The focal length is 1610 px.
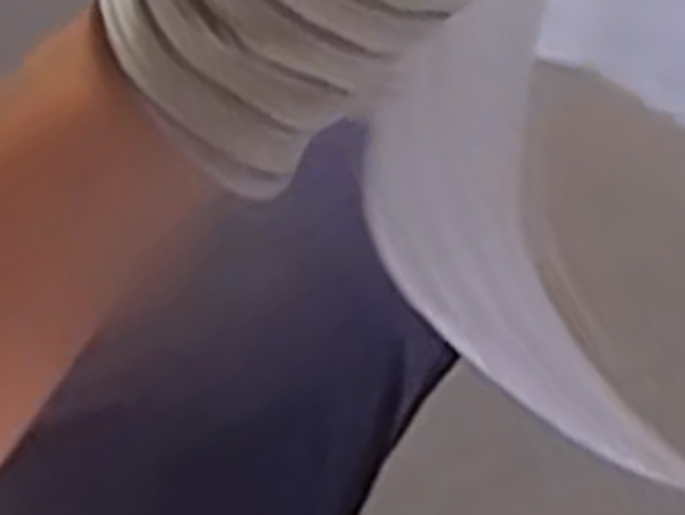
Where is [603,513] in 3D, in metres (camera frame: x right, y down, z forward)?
(0.148, 0.146, 0.928)

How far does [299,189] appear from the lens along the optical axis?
1.661 ft

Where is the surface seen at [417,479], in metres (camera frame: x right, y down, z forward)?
(0.043, 0.128, 0.932)

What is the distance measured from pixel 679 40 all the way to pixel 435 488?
607mm

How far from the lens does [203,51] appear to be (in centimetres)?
26.6

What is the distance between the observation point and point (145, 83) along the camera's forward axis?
0.271 m

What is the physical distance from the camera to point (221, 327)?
0.510 meters

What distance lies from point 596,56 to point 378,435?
219 mm

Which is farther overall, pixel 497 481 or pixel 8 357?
pixel 497 481

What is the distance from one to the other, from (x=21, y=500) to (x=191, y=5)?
0.274 meters

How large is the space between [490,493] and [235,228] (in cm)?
46.6

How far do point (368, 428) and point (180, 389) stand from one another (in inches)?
2.78

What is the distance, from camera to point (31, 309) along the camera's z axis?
1.043 ft

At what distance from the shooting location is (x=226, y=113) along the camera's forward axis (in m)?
0.272

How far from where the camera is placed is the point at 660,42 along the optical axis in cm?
35.3

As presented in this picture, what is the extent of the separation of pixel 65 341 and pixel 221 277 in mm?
182

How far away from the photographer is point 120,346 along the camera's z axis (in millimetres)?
506

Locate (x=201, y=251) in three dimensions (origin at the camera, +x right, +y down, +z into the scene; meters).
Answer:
(-0.044, -0.002, 0.505)

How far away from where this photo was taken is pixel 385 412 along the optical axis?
54.5 cm
